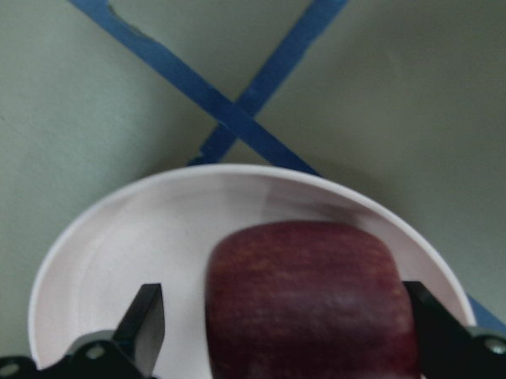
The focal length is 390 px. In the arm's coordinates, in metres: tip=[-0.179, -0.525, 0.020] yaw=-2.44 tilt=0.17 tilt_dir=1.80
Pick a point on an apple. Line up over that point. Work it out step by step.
Apple: at (309, 319)
Going straight down, the gripper lands at: (281, 263)
Gap right in the image ~ 0.010 m
Gap up in the image ~ 0.023 m, after correcting for the viewing angle (in raw pixels, the point is below the landing spot)
Image right, in the arm's axes = (cos(yaw), sin(yaw)) = (cos(-2.44), sin(-2.44)) = (-0.764, -0.645)
Image up, in the arm's axes = (-sin(yaw), cos(yaw)) = (0.645, -0.764)
Move = gap right * image right + gap up * image up = 0.010 * (-0.764, -0.645) + 0.023 * (0.645, -0.764) = (0.007, -0.024) m
Target = tip + move = (-0.179, -0.525) + (0.007, -0.024) = (-0.172, -0.549) m
Length of the move = sqrt(0.007**2 + (-0.024)**2) = 0.025 m
Already lined up (within 0.02 m)? 0.025 >= 0.02, so no
